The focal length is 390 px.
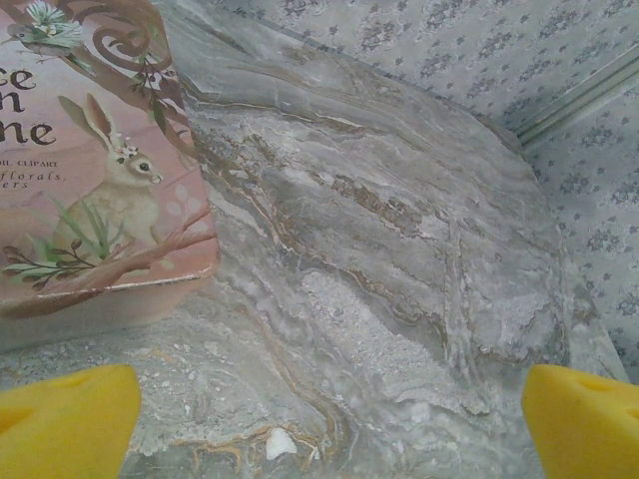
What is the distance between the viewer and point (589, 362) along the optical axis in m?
0.514

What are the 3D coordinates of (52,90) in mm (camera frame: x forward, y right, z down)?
(169, -116, -65)

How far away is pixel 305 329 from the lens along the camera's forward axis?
0.294 metres

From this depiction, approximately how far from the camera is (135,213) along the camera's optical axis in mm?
170

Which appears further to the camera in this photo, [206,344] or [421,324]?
[421,324]

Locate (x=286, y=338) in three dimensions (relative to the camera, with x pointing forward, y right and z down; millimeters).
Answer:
(283, -23, 72)

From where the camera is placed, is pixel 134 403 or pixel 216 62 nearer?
pixel 134 403

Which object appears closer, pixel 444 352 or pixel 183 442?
pixel 183 442

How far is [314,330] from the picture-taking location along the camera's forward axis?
0.298 metres

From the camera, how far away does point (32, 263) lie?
0.463 ft

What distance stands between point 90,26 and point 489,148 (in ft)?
1.926

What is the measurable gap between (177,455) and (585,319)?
580 millimetres

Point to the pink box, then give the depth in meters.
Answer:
[90,170], 0.166 meters

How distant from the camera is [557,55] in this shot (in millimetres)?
588

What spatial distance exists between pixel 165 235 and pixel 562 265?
0.613 m

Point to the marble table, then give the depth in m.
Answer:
(399,279), 0.374 m

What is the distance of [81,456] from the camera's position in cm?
7.5

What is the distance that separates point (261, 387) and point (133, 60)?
0.208 m

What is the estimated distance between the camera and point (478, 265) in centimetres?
46.1
